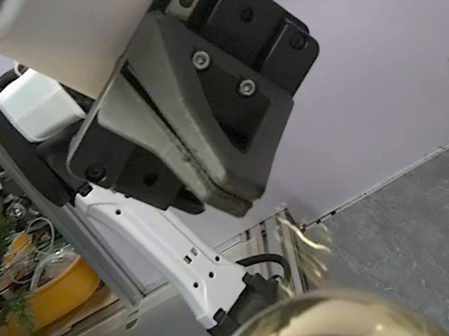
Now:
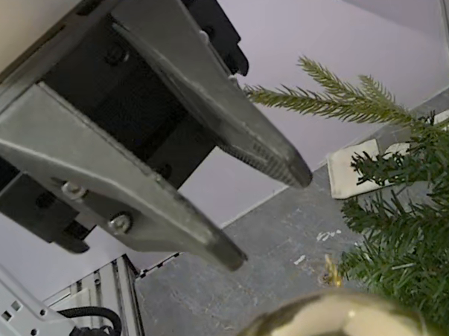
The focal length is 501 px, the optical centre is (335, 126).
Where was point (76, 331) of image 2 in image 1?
[248, 277]
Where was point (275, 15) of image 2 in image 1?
out of view
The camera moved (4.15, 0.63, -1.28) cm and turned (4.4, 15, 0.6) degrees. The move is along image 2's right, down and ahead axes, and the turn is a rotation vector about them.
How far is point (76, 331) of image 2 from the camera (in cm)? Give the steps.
Same point in image 1: (248, 277)
Lens distortion: small, but non-square pixels can throw off triangulation
Depth by eye ≈ 51.3 cm
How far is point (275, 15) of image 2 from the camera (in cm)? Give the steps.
Same point in image 1: out of view, so can't triangulate
Depth by eye ≈ 82.7 cm
